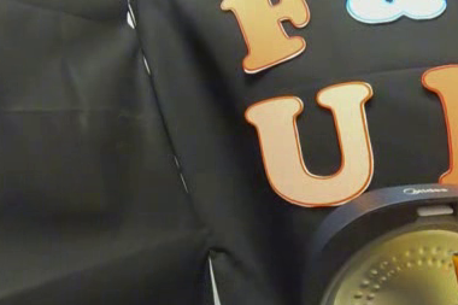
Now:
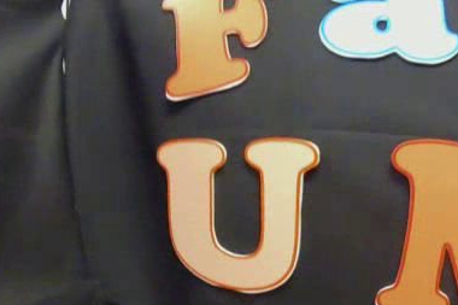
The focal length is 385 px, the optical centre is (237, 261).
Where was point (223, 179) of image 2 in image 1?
[303, 121]
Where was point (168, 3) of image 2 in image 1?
[225, 5]
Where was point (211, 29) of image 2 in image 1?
[267, 19]
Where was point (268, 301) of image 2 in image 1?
[355, 206]
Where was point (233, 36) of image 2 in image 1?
[285, 22]
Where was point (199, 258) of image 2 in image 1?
[293, 187]
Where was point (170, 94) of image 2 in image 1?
[247, 69]
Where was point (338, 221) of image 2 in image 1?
[396, 135]
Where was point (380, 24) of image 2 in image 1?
out of view
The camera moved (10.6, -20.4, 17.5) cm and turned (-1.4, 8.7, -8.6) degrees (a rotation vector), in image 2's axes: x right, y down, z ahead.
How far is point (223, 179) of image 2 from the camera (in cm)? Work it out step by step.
Match in image 1: (303, 121)
Lens distortion: too large to triangulate
Depth ≈ 67.2 cm
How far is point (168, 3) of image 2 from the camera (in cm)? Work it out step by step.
Match in image 1: (225, 5)
Lens distortion: too large to triangulate
Depth ≈ 64.1 cm
